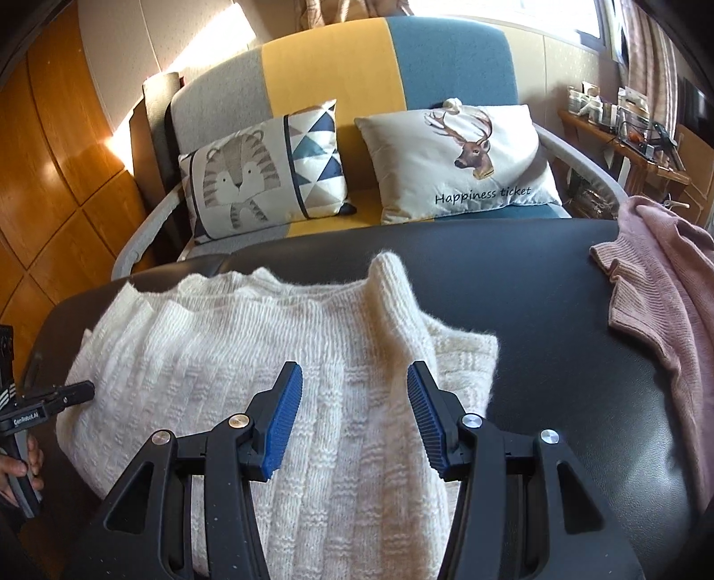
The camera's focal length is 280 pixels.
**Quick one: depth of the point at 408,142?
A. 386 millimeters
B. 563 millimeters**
B. 563 millimeters

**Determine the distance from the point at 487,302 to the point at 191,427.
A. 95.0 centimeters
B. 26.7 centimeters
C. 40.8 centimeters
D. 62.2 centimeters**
B. 26.7 centimeters

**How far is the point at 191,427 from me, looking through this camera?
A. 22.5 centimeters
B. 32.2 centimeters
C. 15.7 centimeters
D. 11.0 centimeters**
C. 15.7 centimeters

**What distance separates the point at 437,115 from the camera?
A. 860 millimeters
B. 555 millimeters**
B. 555 millimeters

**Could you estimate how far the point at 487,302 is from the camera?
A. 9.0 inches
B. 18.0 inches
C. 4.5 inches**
A. 9.0 inches

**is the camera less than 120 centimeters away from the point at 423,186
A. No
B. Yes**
B. Yes

